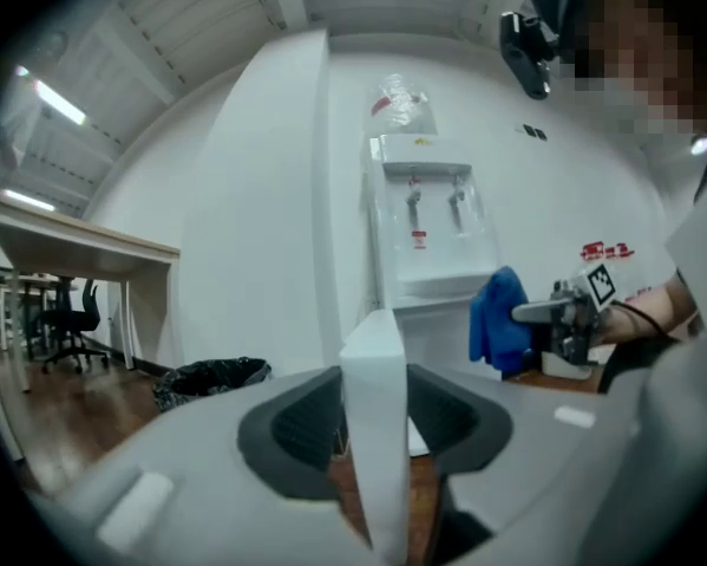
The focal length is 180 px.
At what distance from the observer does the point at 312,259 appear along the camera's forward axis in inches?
17.09

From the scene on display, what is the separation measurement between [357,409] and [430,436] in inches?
1.69

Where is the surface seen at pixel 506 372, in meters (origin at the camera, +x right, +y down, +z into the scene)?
(0.229, 0.138, 0.198)

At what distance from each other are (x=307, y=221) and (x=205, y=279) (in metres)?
0.364

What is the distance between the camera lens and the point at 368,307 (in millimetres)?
643

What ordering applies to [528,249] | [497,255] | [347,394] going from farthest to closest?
[528,249]
[497,255]
[347,394]

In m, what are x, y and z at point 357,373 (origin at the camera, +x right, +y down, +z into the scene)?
(0.002, 0.050, 0.092)

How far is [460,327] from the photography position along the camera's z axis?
42.0 cm

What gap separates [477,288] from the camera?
1.095 ft

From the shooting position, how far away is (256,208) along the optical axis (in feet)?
1.520

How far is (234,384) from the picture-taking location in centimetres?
40.2

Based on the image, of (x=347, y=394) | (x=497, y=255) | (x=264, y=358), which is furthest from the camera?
(x=264, y=358)

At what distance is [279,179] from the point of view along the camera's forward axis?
46.5 centimetres

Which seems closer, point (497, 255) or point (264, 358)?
point (497, 255)

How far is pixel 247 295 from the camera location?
1.450ft

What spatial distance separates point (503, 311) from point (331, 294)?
18.30 inches

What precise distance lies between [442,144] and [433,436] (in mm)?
572

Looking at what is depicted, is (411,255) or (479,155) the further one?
(479,155)

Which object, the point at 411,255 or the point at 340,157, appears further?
the point at 340,157

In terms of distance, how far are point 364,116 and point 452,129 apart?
1.643 feet

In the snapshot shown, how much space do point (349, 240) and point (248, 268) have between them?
372 millimetres

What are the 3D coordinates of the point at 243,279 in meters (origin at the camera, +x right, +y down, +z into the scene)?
(-0.299, -0.009, 0.447)

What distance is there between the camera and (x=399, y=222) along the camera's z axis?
397mm
